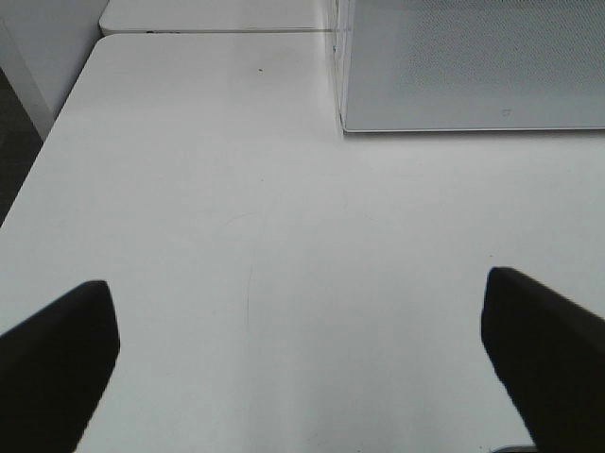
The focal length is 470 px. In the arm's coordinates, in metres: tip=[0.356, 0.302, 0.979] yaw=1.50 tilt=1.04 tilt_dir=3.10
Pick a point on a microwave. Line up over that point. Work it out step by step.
Microwave: pixel (425, 65)
Going straight down, the gripper lands: below the picture
Error right in the picture ≈ 0.123 m
Error up in the picture ≈ 0.355 m
Picture right, in the arm's axes = (cos(yaw), sin(yaw)) = (cos(1.50), sin(1.50)) = (0.071, 0.997)
Picture up, in the arm's axes = (-sin(yaw), cos(yaw)) = (-0.997, 0.071)
Move = error right × picture right + error up × picture up = 0.123 × (0.071, 0.997) + 0.355 × (-0.997, 0.071) = (-0.345, 0.148) m
Goal = tip + move = (0.356, 0.302) + (-0.345, 0.148) = (0.011, 0.450) m
Distance to move = √((-0.345)² + 0.148²) = 0.375 m
Already lined up (within 0.02 m)? 0.375 ≥ 0.02, so no
